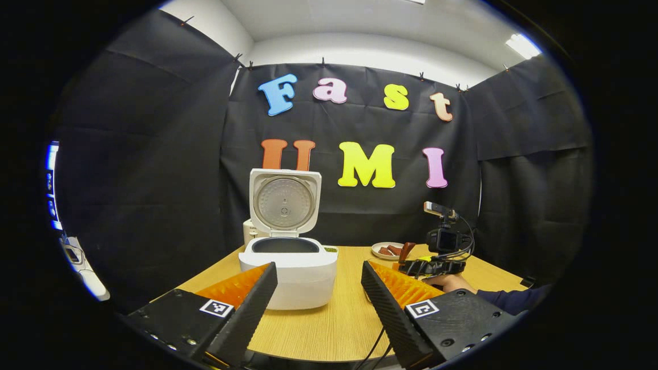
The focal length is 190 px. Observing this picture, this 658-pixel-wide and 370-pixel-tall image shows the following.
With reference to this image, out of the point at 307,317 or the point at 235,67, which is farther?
the point at 235,67

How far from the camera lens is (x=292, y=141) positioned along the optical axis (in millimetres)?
1050

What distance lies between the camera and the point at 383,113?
108.2cm

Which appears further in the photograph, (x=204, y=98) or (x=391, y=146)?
(x=391, y=146)

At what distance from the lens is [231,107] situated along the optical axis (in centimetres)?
97.0

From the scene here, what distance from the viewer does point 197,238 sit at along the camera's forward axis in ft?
2.476

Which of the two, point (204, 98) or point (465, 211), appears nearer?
point (204, 98)

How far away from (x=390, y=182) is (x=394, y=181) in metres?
0.030

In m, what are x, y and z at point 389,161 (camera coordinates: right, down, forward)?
(0.376, -0.169, 1.080)

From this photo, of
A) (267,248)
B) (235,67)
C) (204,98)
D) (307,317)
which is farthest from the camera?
(235,67)

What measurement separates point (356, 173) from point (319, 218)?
0.373 meters

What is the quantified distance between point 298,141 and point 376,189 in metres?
0.573

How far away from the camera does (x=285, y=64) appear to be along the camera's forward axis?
3.376ft

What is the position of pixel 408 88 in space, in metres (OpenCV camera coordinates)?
(0.598, -0.817, 1.086)

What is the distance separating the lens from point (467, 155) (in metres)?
1.058

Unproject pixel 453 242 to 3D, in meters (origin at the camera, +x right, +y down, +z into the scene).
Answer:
(0.259, 0.135, 0.294)

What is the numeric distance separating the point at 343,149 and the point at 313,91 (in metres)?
0.494

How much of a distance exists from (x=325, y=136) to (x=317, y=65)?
2.136ft

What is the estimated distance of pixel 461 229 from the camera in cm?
105.3

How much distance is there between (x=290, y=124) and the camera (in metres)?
1.048

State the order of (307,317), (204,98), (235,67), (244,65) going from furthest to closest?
1. (244,65)
2. (235,67)
3. (204,98)
4. (307,317)

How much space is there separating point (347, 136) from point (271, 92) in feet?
2.020

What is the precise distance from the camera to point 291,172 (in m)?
0.567
